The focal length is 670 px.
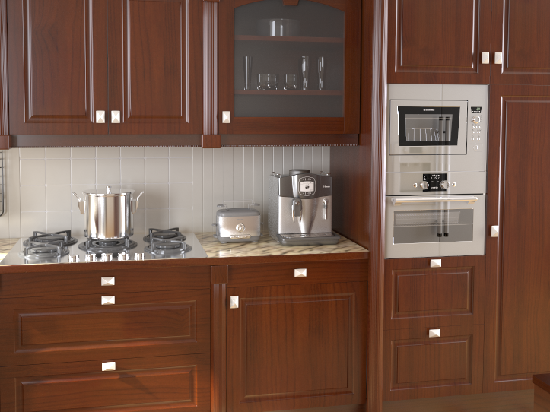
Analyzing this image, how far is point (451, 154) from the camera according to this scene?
2.99 meters

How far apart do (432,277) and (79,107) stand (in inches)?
66.5

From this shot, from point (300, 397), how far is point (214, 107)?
130 cm

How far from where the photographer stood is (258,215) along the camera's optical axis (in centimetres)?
306

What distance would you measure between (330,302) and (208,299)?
527mm

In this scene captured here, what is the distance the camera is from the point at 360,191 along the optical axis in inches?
119

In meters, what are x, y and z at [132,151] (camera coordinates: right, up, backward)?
(-0.69, 0.26, -3.23)

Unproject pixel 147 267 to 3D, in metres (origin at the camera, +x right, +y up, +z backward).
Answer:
(-0.52, -0.25, -2.74)

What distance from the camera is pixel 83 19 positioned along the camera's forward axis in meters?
2.66

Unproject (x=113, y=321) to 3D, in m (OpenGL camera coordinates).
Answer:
(-0.65, -0.46, -2.74)

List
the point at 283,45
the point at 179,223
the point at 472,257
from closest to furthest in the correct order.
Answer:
the point at 283,45
the point at 472,257
the point at 179,223

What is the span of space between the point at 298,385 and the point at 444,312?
728 mm

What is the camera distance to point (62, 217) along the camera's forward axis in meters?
3.20

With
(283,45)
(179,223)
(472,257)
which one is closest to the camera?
(283,45)

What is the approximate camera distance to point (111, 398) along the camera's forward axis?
2.78 metres

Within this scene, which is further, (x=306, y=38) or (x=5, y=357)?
(x=306, y=38)

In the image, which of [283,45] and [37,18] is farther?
[283,45]

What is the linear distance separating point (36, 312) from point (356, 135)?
5.04ft

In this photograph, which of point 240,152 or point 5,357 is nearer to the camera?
point 5,357

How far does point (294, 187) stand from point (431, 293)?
2.52 feet

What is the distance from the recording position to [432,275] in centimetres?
303

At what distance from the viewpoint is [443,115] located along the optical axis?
295 centimetres

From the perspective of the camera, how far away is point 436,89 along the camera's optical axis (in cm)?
292
